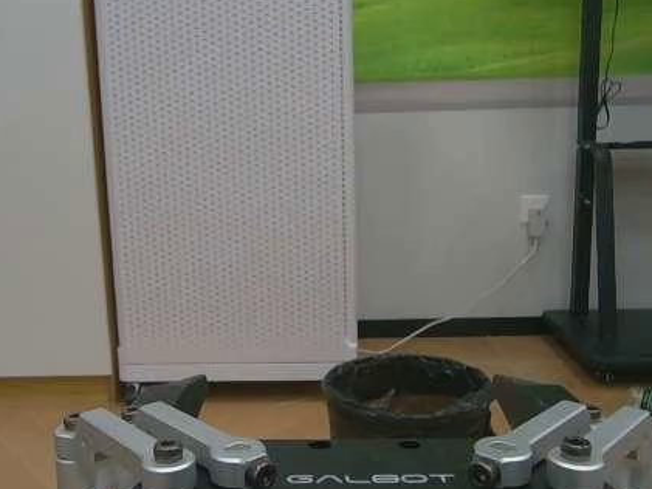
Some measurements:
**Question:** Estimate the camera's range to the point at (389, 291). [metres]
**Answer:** 1.892

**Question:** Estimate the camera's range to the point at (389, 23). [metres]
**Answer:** 1.764

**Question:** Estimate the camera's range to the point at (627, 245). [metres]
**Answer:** 1.851

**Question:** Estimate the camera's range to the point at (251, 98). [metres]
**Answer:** 1.317

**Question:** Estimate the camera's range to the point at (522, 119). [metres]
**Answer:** 1.799

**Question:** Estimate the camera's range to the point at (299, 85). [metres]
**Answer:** 1.311

